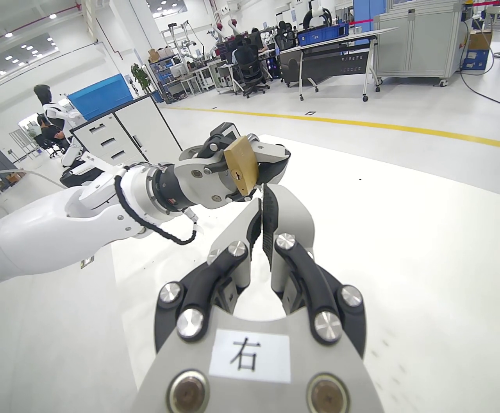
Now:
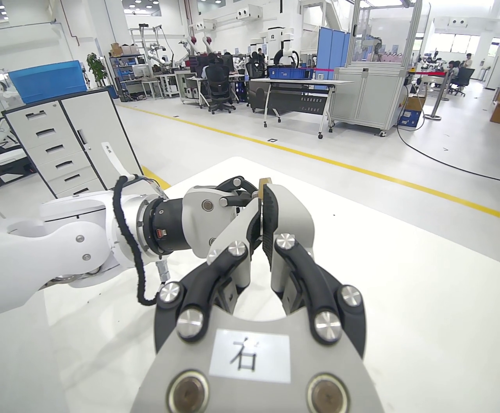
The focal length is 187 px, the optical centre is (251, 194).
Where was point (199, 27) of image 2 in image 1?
[224, 11]
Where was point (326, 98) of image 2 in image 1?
[368, 53]
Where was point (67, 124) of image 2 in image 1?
[124, 132]
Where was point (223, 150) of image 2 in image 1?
[260, 132]
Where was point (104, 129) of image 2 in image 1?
[153, 131]
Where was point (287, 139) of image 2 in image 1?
[327, 109]
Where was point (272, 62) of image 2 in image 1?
[301, 27]
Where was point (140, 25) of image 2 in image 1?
[169, 25]
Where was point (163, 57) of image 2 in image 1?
[195, 51]
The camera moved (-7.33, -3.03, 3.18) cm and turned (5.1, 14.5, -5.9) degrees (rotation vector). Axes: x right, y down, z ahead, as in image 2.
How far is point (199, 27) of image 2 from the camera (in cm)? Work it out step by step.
Same point in image 1: (224, 11)
Lens distortion: too large to triangulate
Depth by eye ≈ 557.7 cm
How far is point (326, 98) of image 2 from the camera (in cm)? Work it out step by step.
Same point in image 1: (368, 53)
Lens distortion: too large to triangulate
Depth by eye ≈ 249.3 cm
